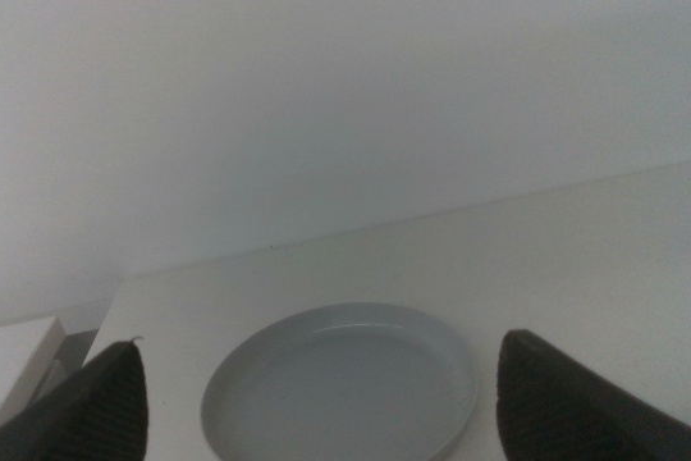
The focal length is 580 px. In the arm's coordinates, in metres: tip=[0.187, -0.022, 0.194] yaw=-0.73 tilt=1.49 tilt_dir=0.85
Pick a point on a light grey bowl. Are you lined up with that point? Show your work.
Light grey bowl: at (347, 384)
Spot straight below the gripper: below the image
Gap right in the image ~ -0.003 m
Gap up in the image ~ 0.233 m
Image right, in the arm's axes = (cos(yaw), sin(yaw)) = (cos(-0.73), sin(-0.73)) = (0.745, -0.667)
Image up, in the arm's axes = (-sin(yaw), cos(yaw)) = (0.667, 0.745)
Move = gap right * image right + gap up * image up = -0.003 * (0.745, -0.667) + 0.233 * (0.667, 0.745) = (0.153, 0.176) m
Goal = tip + move = (0.187, -0.022) + (0.153, 0.176) = (0.340, 0.154) m
Length of the move = sqrt(0.153**2 + 0.176**2) = 0.233 m
Lined up (within 0.02 m)? 0.233 >= 0.02, so no
